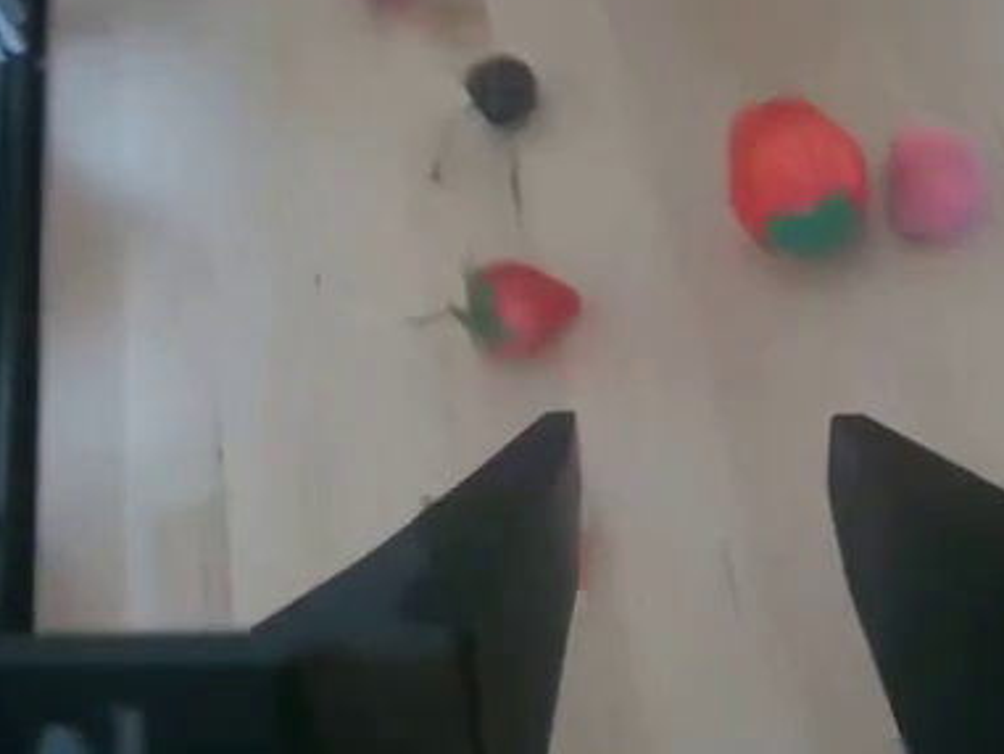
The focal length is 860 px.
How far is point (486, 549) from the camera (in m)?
0.07
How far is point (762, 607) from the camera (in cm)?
24.4
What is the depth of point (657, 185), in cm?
29.5
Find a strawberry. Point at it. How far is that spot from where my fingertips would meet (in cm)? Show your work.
Where the fingertips would meet: pixel (709, 468), depth ≈ 10.9 cm
Strawberry: pixel (520, 309), depth ≈ 27.4 cm
Forward = object depth - fingertip depth = 27.4 - 10.9 = 16.5 cm
Right of the fingertips ≈ -4.4 cm
Down from the fingertips ≈ -2.3 cm
Distance = √(forward² + right² + down²) = √(16.5² + (-4.4)² + (-2.3)²) = 17.2 cm
